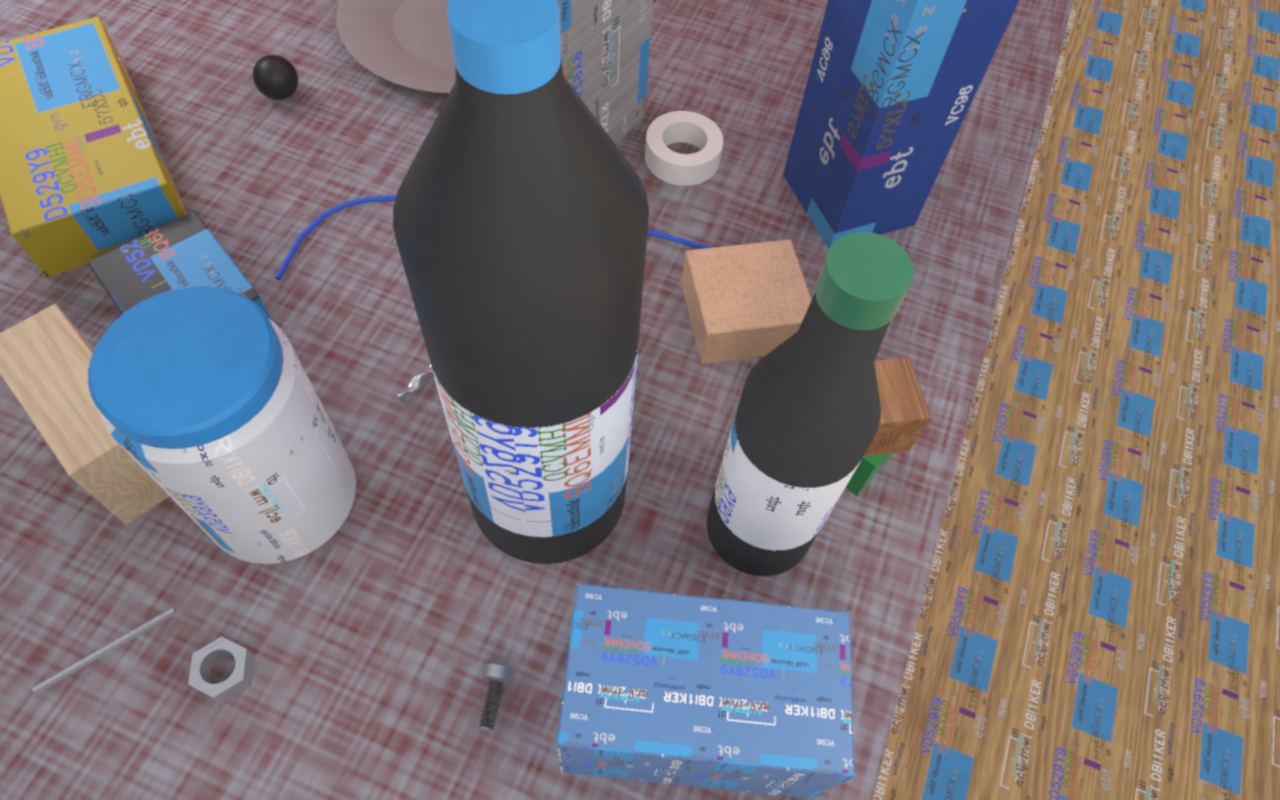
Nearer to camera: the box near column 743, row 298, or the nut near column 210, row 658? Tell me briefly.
The nut, I think.

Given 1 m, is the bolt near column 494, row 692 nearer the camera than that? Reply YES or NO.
YES.

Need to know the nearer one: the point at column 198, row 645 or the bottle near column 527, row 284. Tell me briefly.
It's the bottle near column 527, row 284.

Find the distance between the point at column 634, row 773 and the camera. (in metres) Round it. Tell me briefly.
Roughly 0.42 m from the viewpoint.

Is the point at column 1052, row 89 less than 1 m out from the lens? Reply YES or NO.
NO.

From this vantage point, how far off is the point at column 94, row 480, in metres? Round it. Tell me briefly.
Estimated at 0.45 m.

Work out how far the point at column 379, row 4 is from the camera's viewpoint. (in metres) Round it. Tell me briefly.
The point at column 379, row 4 sits about 0.70 m away.

